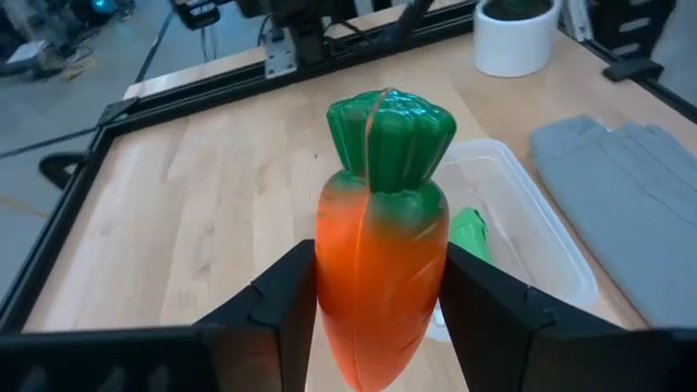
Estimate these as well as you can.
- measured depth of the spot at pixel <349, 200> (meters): 0.08
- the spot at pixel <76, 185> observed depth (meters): 0.50
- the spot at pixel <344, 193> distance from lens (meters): 0.08
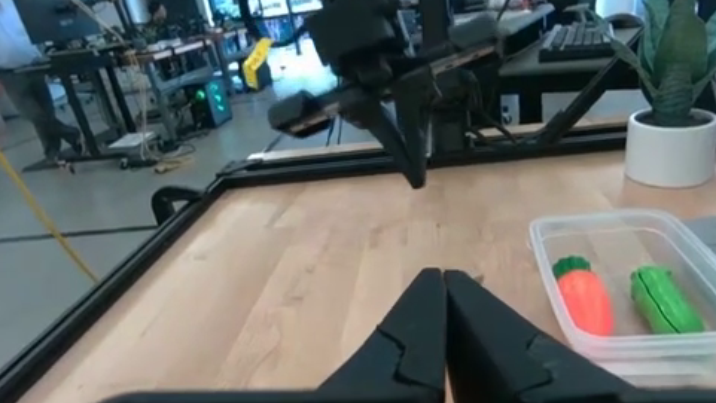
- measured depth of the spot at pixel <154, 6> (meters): 4.59
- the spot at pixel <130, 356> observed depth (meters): 0.43
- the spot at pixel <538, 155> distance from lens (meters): 0.69
